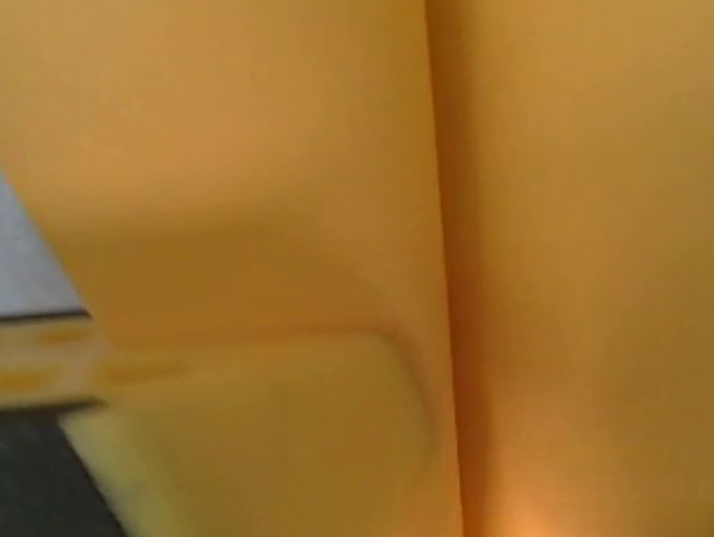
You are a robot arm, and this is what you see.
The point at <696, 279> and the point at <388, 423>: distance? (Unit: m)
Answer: 0.033 metres.
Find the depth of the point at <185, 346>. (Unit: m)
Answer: 0.093 metres.
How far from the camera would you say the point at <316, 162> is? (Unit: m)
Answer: 0.090 metres.
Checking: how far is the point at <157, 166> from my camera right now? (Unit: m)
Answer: 0.089 metres.
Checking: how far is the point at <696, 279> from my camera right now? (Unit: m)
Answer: 0.086 metres.
